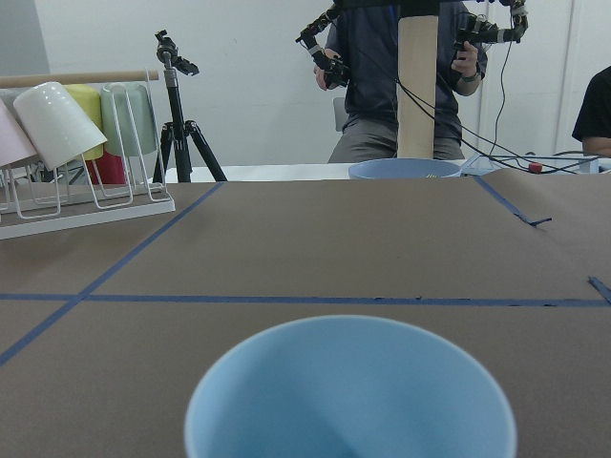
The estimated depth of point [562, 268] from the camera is 36.6 cm.
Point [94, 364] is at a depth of 27.2 cm.
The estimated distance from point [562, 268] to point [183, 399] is 31.1 cm.
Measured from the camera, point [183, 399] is 23.8 cm away.
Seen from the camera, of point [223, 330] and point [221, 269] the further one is point [221, 269].
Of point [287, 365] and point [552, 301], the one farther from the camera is point [552, 301].
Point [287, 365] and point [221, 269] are 26.1 cm apart.
